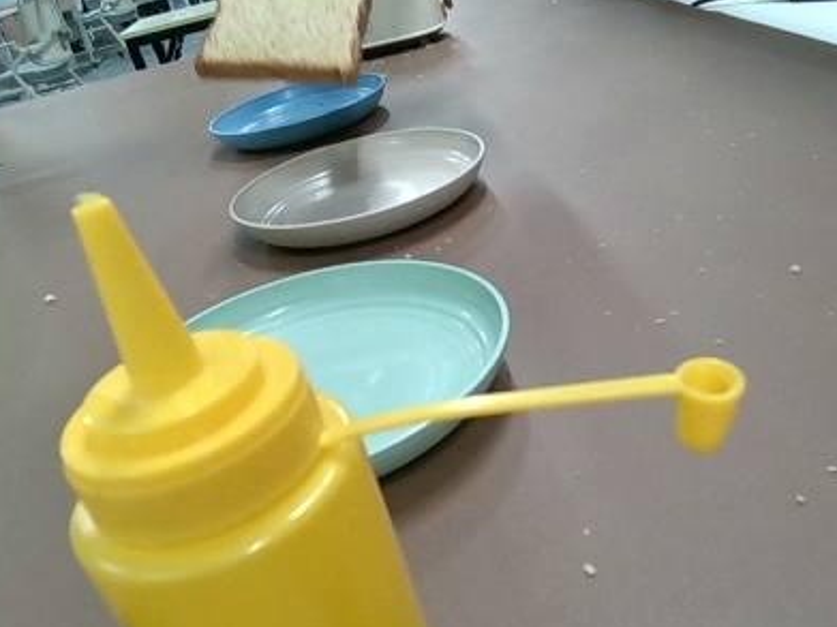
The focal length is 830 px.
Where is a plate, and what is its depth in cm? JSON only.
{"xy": [347, 193], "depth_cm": 64.3}
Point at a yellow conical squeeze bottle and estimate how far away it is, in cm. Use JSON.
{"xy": [238, 542], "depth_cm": 11.4}
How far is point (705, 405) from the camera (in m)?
0.12
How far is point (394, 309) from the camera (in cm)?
46.0
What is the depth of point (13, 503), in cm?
38.8
